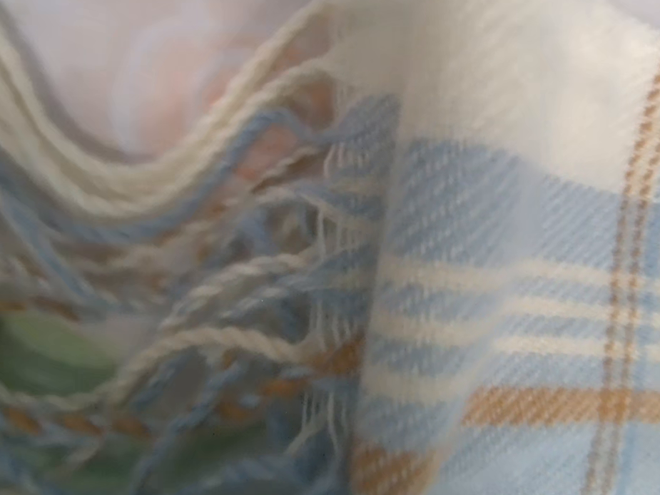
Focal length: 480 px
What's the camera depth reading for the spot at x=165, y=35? 4.0 in.
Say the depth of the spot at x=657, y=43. 4.3 in.
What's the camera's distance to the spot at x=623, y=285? 4.0 in.
